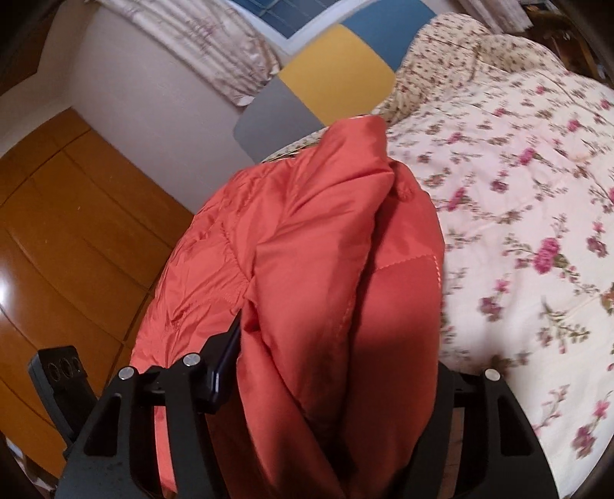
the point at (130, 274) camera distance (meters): 1.218
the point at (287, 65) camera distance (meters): 0.789
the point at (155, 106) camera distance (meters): 1.121
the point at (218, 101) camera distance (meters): 1.110
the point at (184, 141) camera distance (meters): 1.327
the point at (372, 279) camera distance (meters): 0.085
